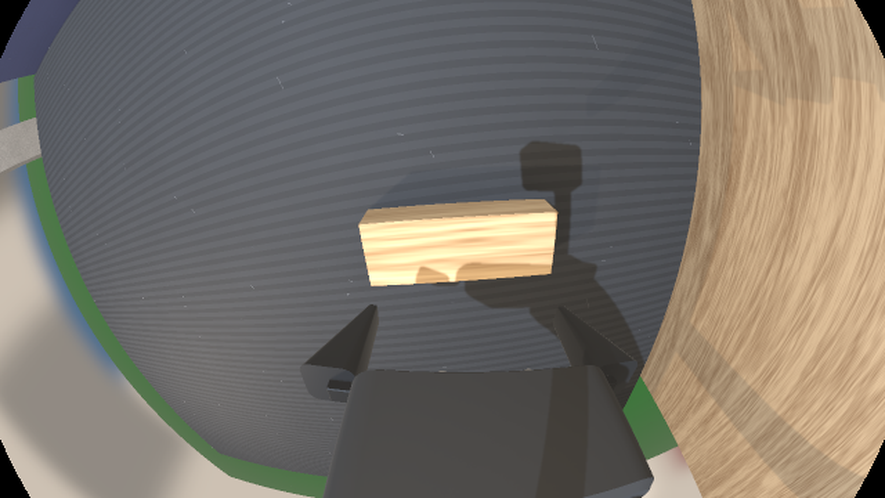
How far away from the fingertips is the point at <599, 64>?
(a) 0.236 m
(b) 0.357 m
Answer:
a
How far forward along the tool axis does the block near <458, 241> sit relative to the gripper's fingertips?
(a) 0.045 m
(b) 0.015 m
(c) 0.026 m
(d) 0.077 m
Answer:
d
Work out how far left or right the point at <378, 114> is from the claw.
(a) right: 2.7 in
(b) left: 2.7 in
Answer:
b
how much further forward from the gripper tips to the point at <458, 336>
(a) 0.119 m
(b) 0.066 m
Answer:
a
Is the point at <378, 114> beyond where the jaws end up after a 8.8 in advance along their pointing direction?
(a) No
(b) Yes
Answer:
a
